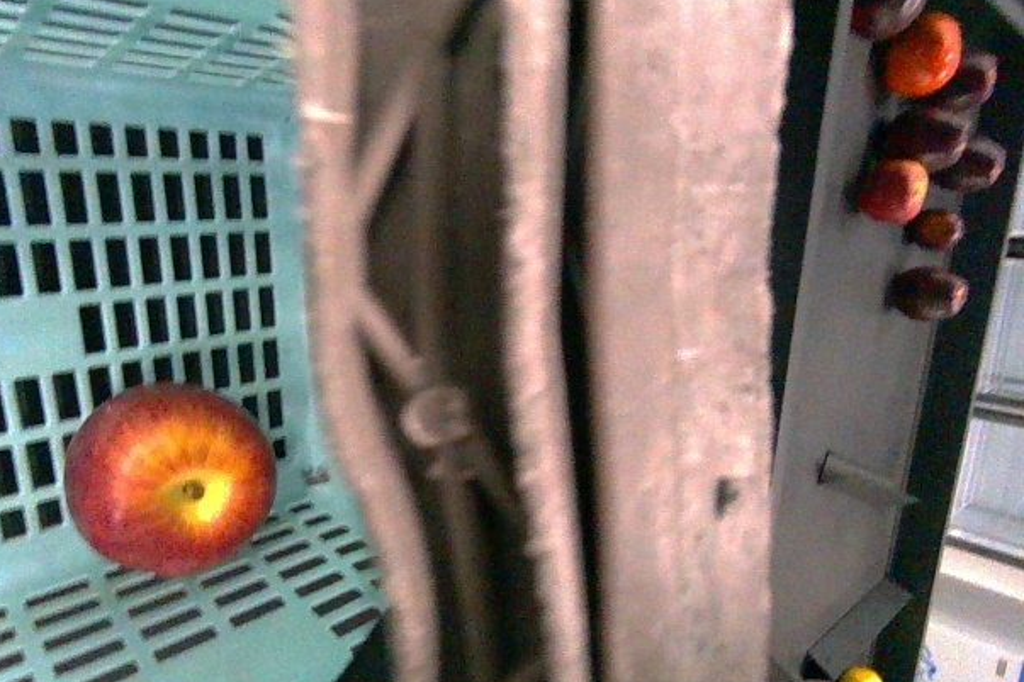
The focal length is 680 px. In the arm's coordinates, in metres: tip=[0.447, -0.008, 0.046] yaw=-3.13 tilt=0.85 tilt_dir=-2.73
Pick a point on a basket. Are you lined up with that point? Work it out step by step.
Basket: pixel (119, 248)
Where the gripper would land if lowered straight down: (33, 324)
Error right in the image ≈ 0.034 m
Error up in the image ≈ 0.031 m
Image right, in the arm's axes = (cos(yaw), sin(yaw)) = (cos(-3.13), sin(-3.13)) = (-1.000, -0.012)
Image up, in the arm's axes = (-sin(yaw), cos(yaw)) = (0.012, -1.000)
Move = error right × image right + error up × image up = 0.034 × (-1.000, -0.012) + 0.031 × (0.012, -1.000) = (-0.034, -0.031) m
Target = tip + move = (0.447, -0.008) + (-0.034, -0.031) = (0.413, -0.039) m
Distance to move = √((-0.034)² + (-0.031)²) = 0.046 m
Lined up (within 0.02 m)? 0.046 ≥ 0.02, so no
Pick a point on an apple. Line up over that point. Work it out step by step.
Apple: pixel (168, 463)
Where the gripper would land if lowered straight down: (33, 324)
Error right in the image ≈ 0.027 m
Error up in the image ≈ -0.050 m
Image right, in the arm's axes = (cos(yaw), sin(yaw)) = (cos(-3.13), sin(-3.13)) = (-1.000, -0.012)
Image up, in the arm's axes = (-sin(yaw), cos(yaw)) = (0.012, -1.000)
Move = error right × image right + error up × image up = 0.027 × (-1.000, -0.012) + (-0.050) × (0.012, -1.000) = (-0.028, 0.050) m
Target = tip + move = (0.447, -0.008) + (-0.028, 0.050) = (0.419, 0.042) m
Distance to move = √((-0.028)² + 0.050²) = 0.057 m
Lined up to begin with (within 0.02 m)? 0.057 ≥ 0.02, so no
